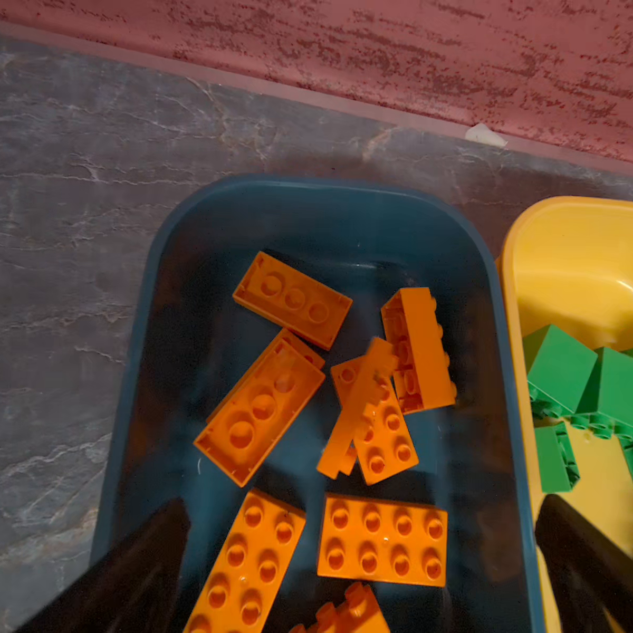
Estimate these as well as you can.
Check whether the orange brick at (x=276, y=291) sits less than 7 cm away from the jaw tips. Nope
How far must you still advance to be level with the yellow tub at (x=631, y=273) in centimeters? Approx. 17.5 cm.
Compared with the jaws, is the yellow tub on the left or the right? Going by the photo, right.
